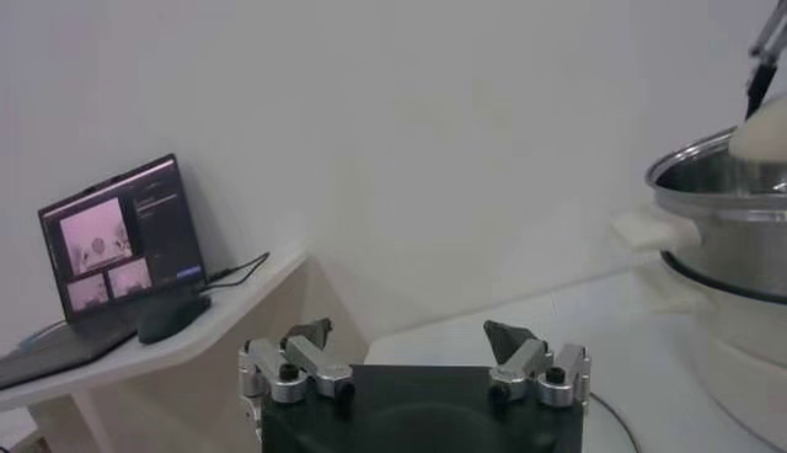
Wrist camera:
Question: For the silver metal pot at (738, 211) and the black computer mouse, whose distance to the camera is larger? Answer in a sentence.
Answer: It's the black computer mouse.

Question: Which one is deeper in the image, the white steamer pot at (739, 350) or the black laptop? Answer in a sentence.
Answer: It's the black laptop.

